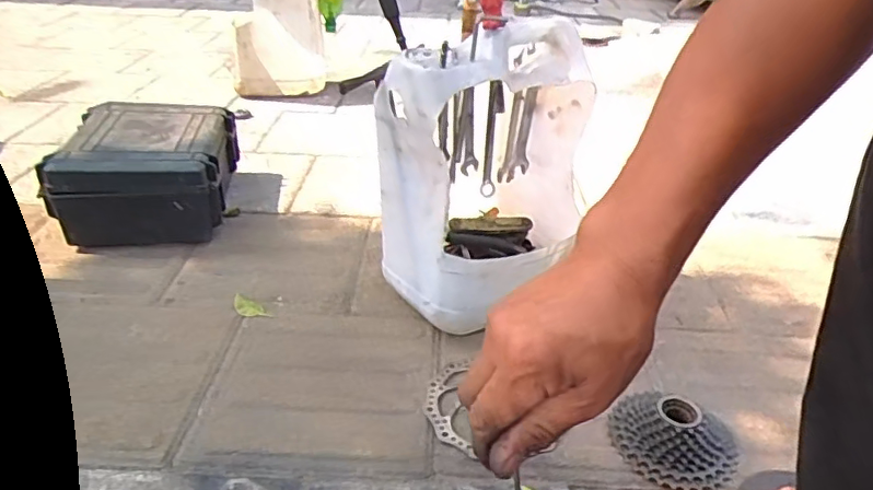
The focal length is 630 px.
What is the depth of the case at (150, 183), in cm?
94.2
